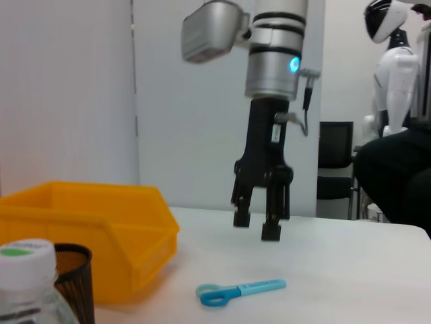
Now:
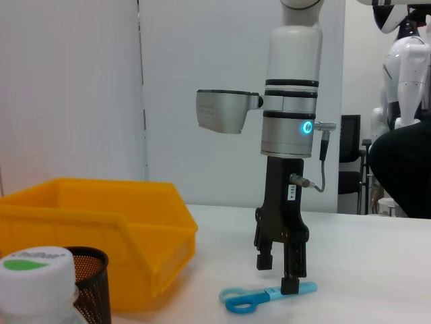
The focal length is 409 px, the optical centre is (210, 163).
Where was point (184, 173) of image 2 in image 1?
[173, 177]
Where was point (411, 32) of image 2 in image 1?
[401, 43]
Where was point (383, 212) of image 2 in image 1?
[372, 217]
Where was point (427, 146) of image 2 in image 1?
[407, 155]
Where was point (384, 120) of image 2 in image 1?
[375, 127]
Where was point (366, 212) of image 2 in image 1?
[357, 217]
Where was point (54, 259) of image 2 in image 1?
[39, 248]
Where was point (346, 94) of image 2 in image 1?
[339, 101]
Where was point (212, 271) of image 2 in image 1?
[192, 269]
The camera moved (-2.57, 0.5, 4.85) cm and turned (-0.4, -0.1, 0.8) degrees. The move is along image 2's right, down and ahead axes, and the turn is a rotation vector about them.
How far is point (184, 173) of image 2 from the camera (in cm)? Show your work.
Same point in image 1: (173, 177)
Lens distortion: small
Without the rotation = (173, 177) rotated by (0.4, 0.1, -0.8) degrees = (174, 175)
Parallax in x = 174 − 184 = -10 px
Pixels from centre = 174 − 210 = -36 px
Depth = (focal length × move right − pixels from centre × move ahead) / parallax = (409 × (-2.57) − (-36) × 4.85) / (-10) = (-1051.13 − (-174.6)) / (-10) = -876.53 / (-10) = 87.7 cm
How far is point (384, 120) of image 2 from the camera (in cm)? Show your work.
Same point in image 1: (375, 127)
Lens distortion: small
Without the rotation = (375, 127) rotated by (0.4, 0.1, -0.8) degrees = (375, 122)
Parallax in x = 375 − 384 = -9 px, too small to triangulate
Estimated depth ≈ 213.9 cm
